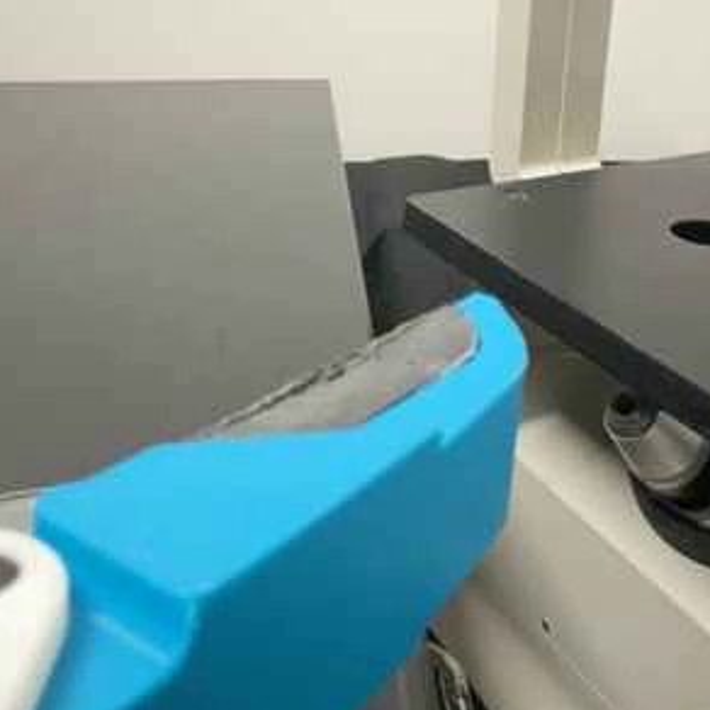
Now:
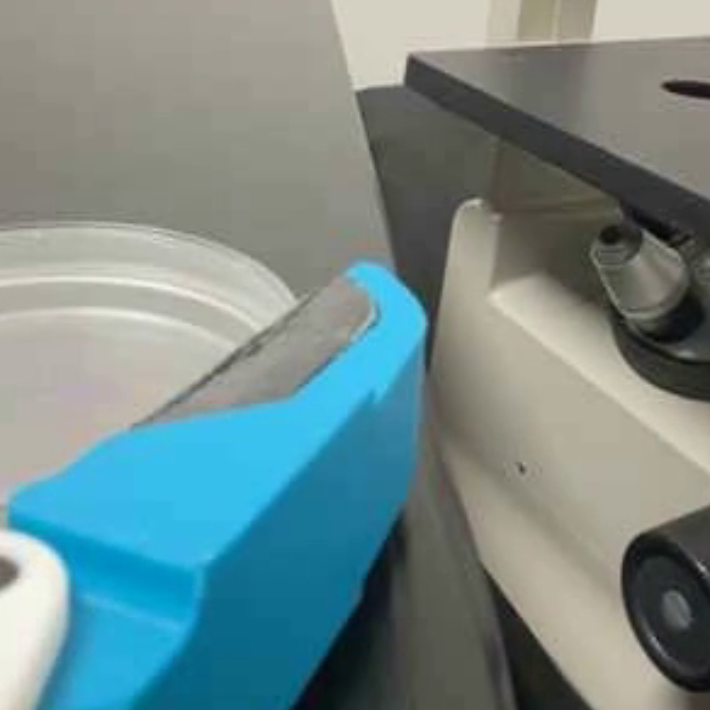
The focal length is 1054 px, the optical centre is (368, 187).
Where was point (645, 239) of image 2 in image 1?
[661, 416]
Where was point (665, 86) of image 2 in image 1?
[674, 229]
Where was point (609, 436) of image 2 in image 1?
[634, 606]
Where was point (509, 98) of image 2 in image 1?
[513, 260]
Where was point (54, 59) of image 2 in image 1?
[50, 202]
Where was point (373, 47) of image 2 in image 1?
[384, 116]
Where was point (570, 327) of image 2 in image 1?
[588, 478]
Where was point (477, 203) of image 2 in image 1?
hidden
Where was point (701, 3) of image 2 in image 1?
out of view
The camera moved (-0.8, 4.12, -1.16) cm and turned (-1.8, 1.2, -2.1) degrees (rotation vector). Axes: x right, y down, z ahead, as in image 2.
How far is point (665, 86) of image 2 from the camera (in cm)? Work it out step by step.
Match in image 1: (674, 229)
Lens distortion: small
Without the rotation = (674, 229) rotated by (1.8, -1.2, 2.1) degrees = (649, 206)
Shift in y = 206 - 86 = 120 px
Pixels from centre = 206 - 187 = 19 px
Depth = (focal length * move down - pixels from centre * move ahead) / shift = (1054 * 4.12 - 19 * (-1.16)) / 120 = (4342.48 - (-22.04)) / 120 = 4364.52 / 120 = 36.4 cm
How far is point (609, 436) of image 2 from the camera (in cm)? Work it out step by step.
Match in image 1: (634, 606)
Lens distortion: small
Without the rotation = (634, 606) rotated by (1.8, -1.2, 2.1) degrees = (593, 575)
Shift in y = 575 - 436 = 139 px
Pixels from centre = 575 - 187 = 388 px
Depth = (focal length * move down - pixels from centre * move ahead) / shift = (1054 * 4.12 - 388 * (-1.16)) / 139 = (4342.48 - (-450.08)) / 139 = 4792.56 / 139 = 34.5 cm
